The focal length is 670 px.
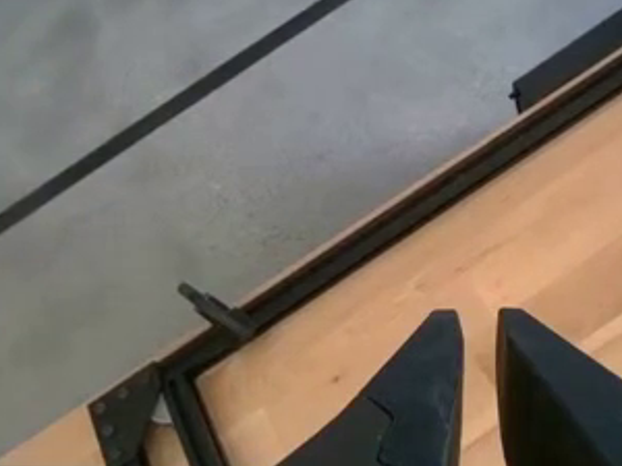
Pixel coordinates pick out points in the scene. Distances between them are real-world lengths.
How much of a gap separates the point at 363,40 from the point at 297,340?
1483mm

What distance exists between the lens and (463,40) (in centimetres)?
173.4

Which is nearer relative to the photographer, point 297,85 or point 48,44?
point 297,85

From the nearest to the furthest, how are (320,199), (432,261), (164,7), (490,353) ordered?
(490,353)
(432,261)
(320,199)
(164,7)

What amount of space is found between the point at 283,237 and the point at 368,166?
269 mm

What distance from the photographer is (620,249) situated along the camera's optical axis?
46.1 cm

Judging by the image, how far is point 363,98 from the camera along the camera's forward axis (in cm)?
176.3

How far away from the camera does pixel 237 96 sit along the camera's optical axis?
193.4cm

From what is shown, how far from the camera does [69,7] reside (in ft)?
7.98

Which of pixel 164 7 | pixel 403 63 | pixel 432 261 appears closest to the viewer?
pixel 432 261

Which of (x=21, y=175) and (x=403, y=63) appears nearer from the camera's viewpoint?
(x=403, y=63)

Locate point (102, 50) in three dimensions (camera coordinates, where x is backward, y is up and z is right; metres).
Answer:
(-2.248, 0.584, -0.655)

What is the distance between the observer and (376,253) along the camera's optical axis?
535mm

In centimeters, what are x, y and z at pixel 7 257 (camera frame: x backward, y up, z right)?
(-195.4, -6.7, -81.3)

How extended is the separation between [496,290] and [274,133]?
4.542 ft

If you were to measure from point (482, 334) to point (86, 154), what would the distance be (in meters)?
1.77

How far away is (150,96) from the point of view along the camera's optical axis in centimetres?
206.3

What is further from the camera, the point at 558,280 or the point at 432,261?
the point at 432,261

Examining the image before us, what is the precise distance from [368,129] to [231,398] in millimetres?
1261

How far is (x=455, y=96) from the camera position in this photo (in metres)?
1.66

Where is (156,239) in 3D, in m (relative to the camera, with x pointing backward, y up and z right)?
(-1.784, -0.015, -0.385)

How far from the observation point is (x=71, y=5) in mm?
2428

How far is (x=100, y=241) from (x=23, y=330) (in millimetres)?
285
